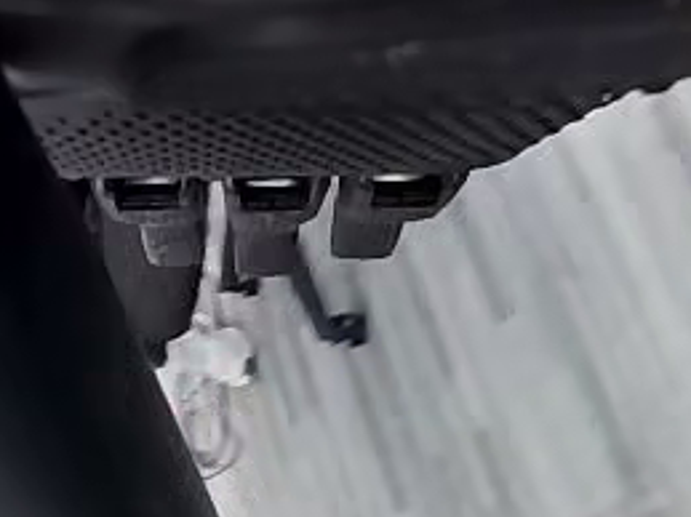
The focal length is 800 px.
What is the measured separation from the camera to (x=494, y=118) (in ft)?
0.243

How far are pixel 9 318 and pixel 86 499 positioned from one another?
0.042 feet

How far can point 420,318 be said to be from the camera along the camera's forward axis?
4.098 ft

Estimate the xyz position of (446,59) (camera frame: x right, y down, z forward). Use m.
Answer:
(0.007, -0.013, 0.060)

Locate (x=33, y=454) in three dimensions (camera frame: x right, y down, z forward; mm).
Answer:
(-19, 12, 46)

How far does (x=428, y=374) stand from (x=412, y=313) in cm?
9.7

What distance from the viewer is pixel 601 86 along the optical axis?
67mm

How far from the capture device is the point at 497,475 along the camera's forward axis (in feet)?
3.706

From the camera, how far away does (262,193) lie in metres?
0.116

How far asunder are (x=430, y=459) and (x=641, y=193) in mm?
508

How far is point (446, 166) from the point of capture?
9.2 cm

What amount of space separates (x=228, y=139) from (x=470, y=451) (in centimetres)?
114.7

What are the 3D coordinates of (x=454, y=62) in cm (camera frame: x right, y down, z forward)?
(0.7, -1.3, 6.1)

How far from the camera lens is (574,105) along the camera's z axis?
72 mm

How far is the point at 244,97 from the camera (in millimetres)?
61

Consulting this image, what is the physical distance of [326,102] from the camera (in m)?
0.066
